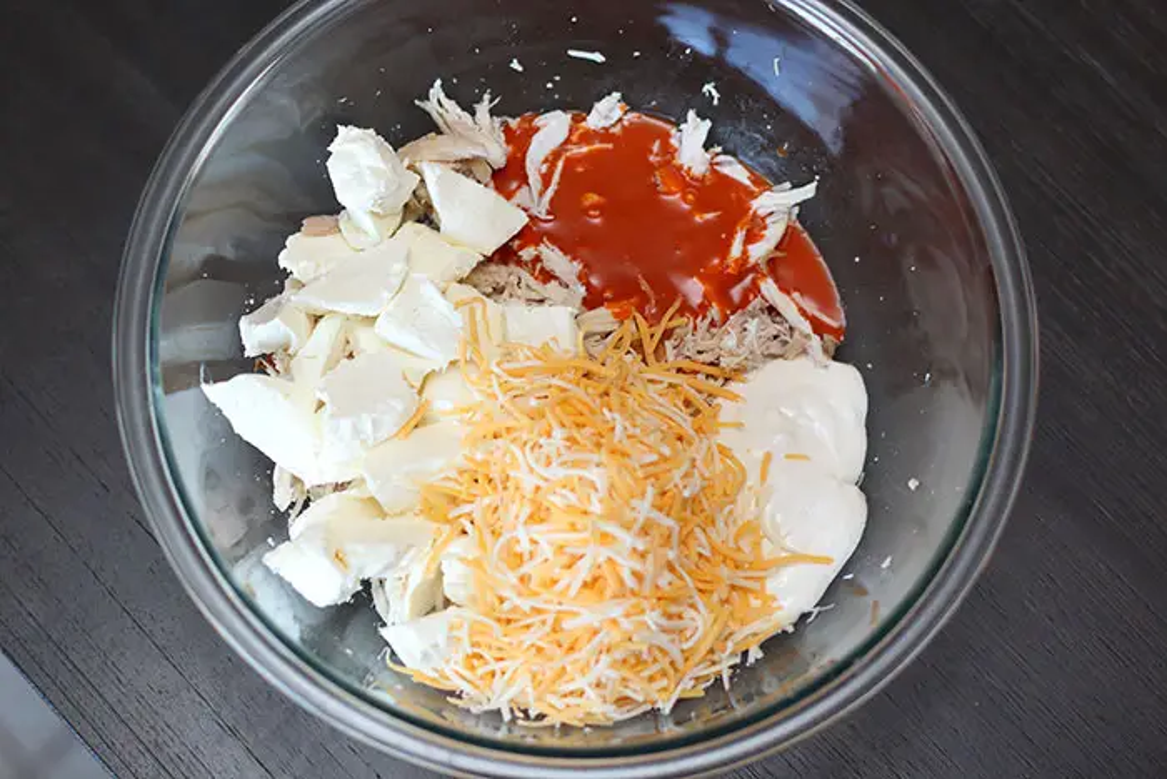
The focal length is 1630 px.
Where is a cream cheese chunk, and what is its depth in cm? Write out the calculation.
Pixel: (344, 547)
Edge pixels: (269, 567), (430, 524)
Size in the image = √((430 - 269)² + (567 - 524)²) = 167 px
Actual size ≈ 4.0 cm
Distance = focal length × actual size / size in the image = 1630 × 4.0 / 167 = 39.0 cm
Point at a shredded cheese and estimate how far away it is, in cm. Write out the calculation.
Pixel: (597, 536)
Edge pixels: (604, 723), (624, 322)
Size in the image = √((624 - 604)² + (723 - 322)²) = 401 px
Actual size ≈ 9.6 cm
Distance = focal length × actual size / size in the image = 1630 × 9.6 / 401 = 39.0 cm
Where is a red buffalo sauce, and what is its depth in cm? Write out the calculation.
Pixel: (657, 226)
Edge pixels: (507, 159), (841, 306)
Size in the image = √((841 - 507)² + (306 - 159)²) = 365 px
Actual size ≈ 10.0 cm
Distance = focal length × actual size / size in the image = 1630 × 10.0 / 365 = 44.7 cm
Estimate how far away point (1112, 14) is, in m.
0.463
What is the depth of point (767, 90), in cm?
45.1
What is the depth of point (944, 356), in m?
0.426
